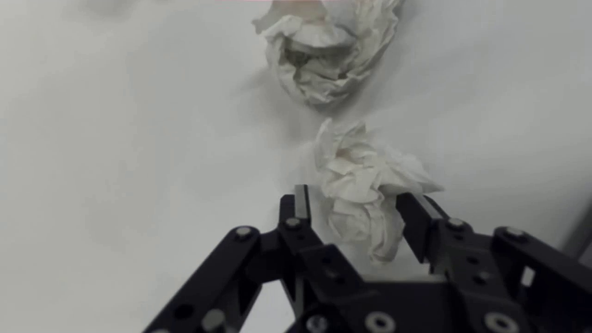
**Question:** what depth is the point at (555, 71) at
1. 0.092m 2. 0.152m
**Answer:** 2.

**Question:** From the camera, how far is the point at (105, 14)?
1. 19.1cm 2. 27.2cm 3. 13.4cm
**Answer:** 3.

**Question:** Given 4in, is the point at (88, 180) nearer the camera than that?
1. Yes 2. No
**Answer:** 2.

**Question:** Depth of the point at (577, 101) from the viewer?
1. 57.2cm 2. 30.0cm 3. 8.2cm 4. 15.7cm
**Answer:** 4.

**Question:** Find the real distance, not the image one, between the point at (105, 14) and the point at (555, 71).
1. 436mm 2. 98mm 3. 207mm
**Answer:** 3.

